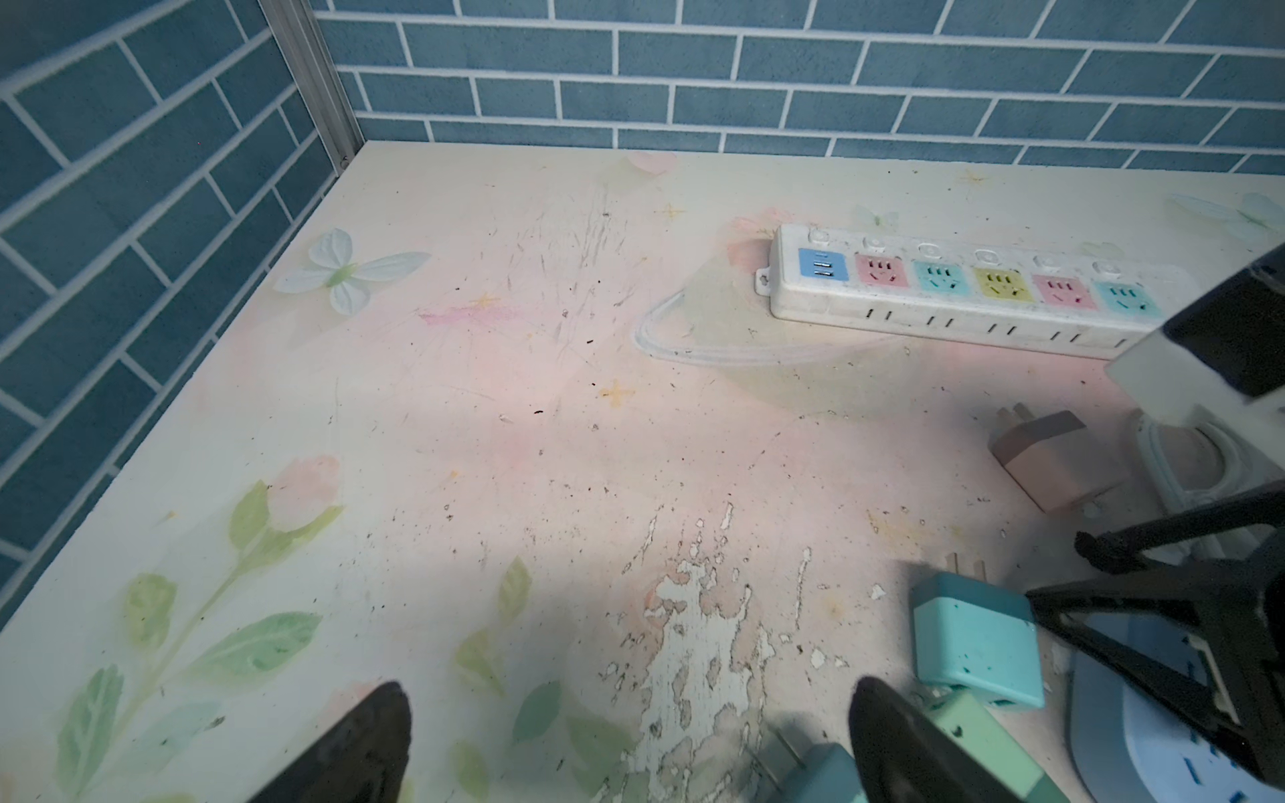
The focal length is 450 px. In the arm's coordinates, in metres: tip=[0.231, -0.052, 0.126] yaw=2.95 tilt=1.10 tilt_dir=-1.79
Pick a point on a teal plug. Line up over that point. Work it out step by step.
Teal plug: at (977, 644)
Going straight down, the gripper lands at: (615, 734)
Error right in the picture ≈ 0.152 m
Error up in the picture ≈ 0.029 m
Picture right, in the arm's axes = (cos(yaw), sin(yaw)) = (cos(2.95), sin(2.95)) = (-0.982, 0.190)
Picture up, in the arm's axes = (-sin(yaw), cos(yaw)) = (-0.190, -0.982)
Move = error right × picture right + error up × picture up = 0.152 × (-0.982, 0.190) + 0.029 × (-0.190, -0.982) = (-0.155, 0.000) m
New position = tip + move = (0.231, -0.052) + (-0.155, 0.000) = (0.076, -0.052) m
Distance to move = √((-0.155)² + 0.000²) = 0.155 m
Already lined up (within 0.02 m)? 0.155 ≥ 0.02, so no
